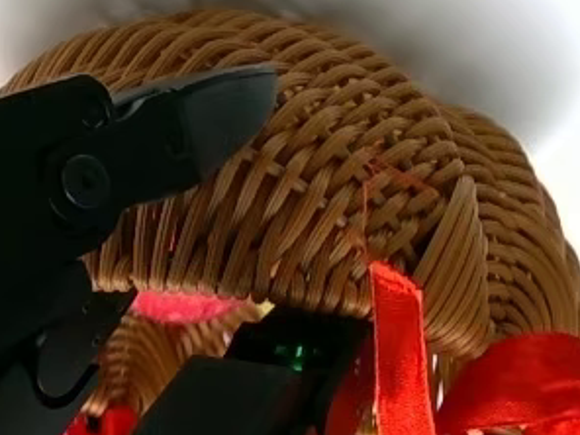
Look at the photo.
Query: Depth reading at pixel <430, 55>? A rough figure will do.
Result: 24 cm
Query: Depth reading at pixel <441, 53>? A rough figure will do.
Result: 24 cm
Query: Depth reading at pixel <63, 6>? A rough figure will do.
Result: 21 cm
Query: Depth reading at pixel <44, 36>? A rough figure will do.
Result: 22 cm
